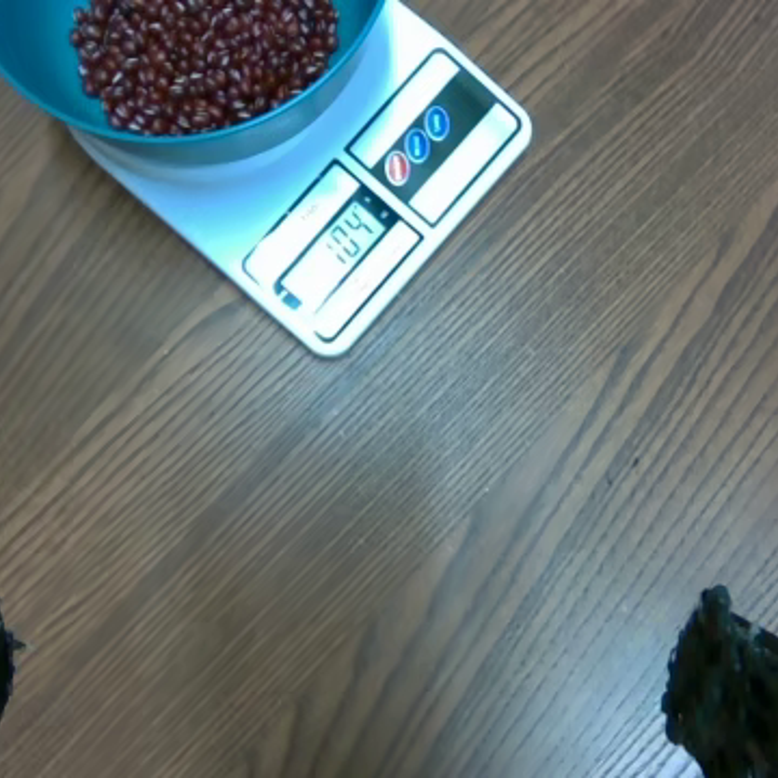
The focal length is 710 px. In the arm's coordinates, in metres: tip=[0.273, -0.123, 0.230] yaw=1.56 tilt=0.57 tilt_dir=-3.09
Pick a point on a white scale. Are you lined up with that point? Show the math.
White scale: at (318, 219)
Going straight down, the gripper lands at: (370, 521)
Offset right in the picture ≈ -0.024 m
Offset up in the picture ≈ 0.139 m
Picture right, in the arm's axes = (cos(yaw), sin(yaw)) = (cos(1.56), sin(1.56)) = (0.011, 1.000)
Picture up, in the arm's axes = (-sin(yaw), cos(yaw)) = (-1.000, 0.011)
Move = offset right × picture right + offset up × picture up = -0.024 × (0.011, 1.000) + 0.139 × (-1.000, 0.011) = (-0.139, -0.022) m
Target = tip + move = (0.273, -0.123) + (-0.139, -0.022) = (0.134, -0.145) m
Distance to move = √((-0.139)² + (-0.022)²) = 0.141 m
Lined up (within 0.02 m)? 0.141 ≥ 0.02, so no
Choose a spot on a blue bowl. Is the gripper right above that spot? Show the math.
Blue bowl: at (20, 46)
Going straight down, the gripper lands at: (370, 521)
Offset right in the picture ≈ -0.137 m
Offset up in the picture ≈ 0.187 m
Picture right, in the arm's axes = (cos(yaw), sin(yaw)) = (cos(1.56), sin(1.56)) = (0.011, 1.000)
Picture up, in the arm's axes = (-sin(yaw), cos(yaw)) = (-1.000, 0.011)
Move = offset right × picture right + offset up × picture up = -0.137 × (0.011, 1.000) + 0.187 × (-1.000, 0.011) = (-0.189, -0.135) m
Target = tip + move = (0.273, -0.123) + (-0.189, -0.135) = (0.084, -0.258) m
Distance to move = √((-0.189)² + (-0.135)²) = 0.232 m
Lined up (within 0.02 m)? 0.232 ≥ 0.02, so no
